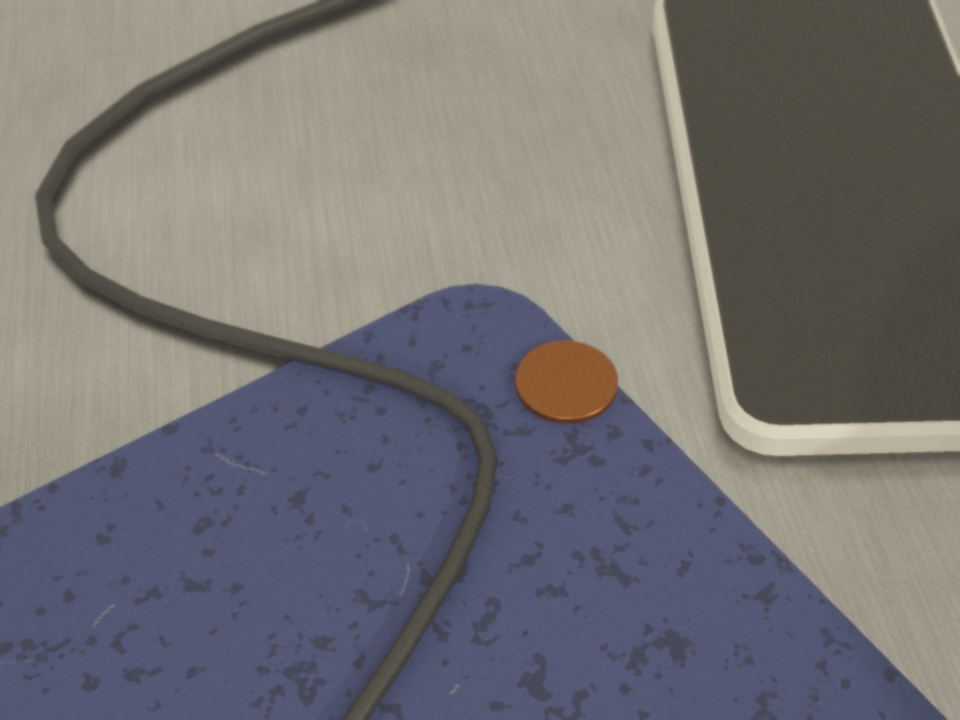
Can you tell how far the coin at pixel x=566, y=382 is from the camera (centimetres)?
27.0 centimetres

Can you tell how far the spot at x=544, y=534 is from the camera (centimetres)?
25.0 centimetres

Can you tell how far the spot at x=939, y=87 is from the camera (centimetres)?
31.9 centimetres

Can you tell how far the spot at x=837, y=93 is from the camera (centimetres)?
31.8 centimetres

